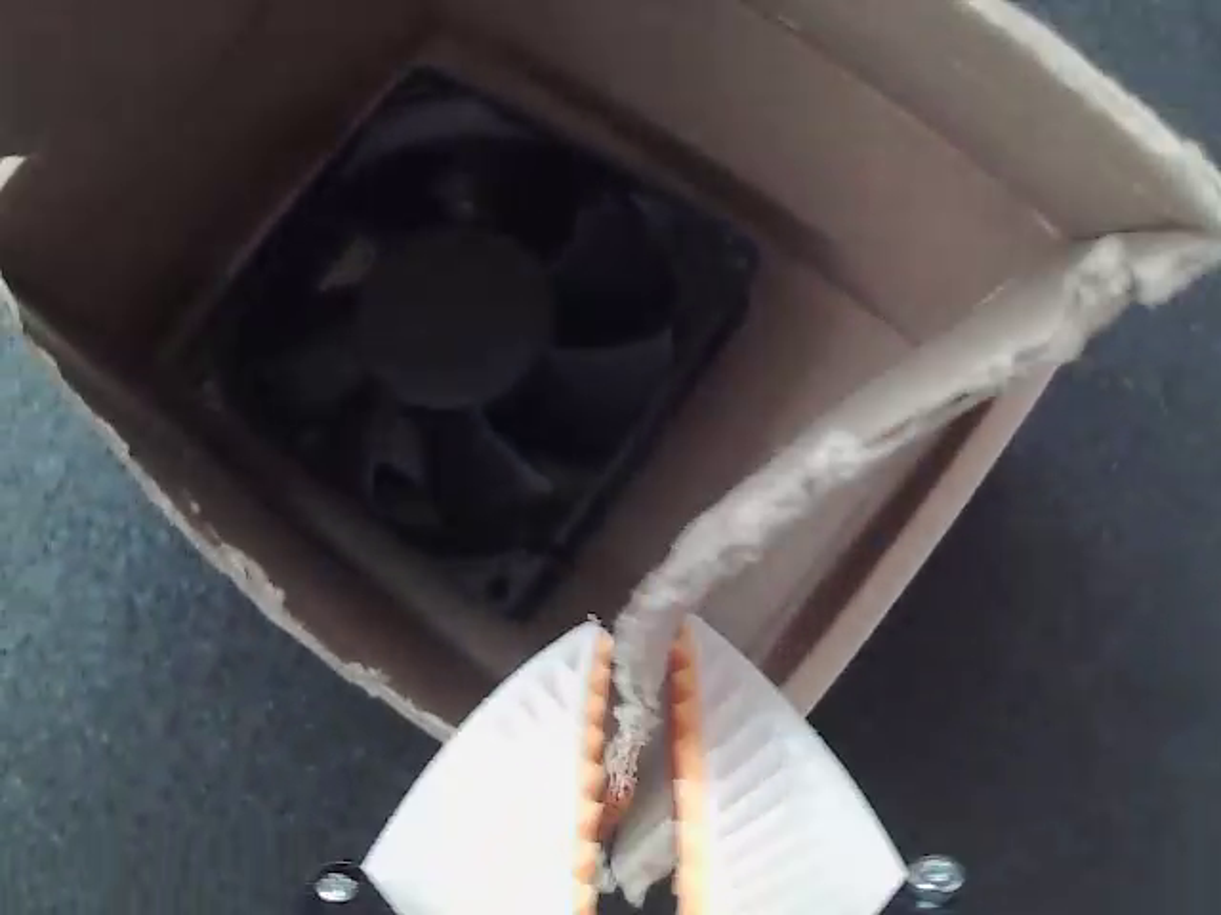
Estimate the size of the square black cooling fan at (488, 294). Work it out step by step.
Actual span ≈ 9.1 cm
Edges: (349, 494), (588, 153)
Apparent span = √((588 - 349)² + (494 - 153)²) = 416 px
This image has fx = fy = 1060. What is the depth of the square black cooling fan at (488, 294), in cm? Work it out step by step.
Depth = focal length · actual span / apparent span = 1060 · 9.1 / 416 = 23.2 cm
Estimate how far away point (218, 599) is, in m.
0.233
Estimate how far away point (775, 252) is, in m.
0.245
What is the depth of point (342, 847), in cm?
22.1
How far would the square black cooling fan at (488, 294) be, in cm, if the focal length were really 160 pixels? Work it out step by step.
Depth = focal length · actual span / apparent span = 160 · 9.1 / 416 = 3.5 cm
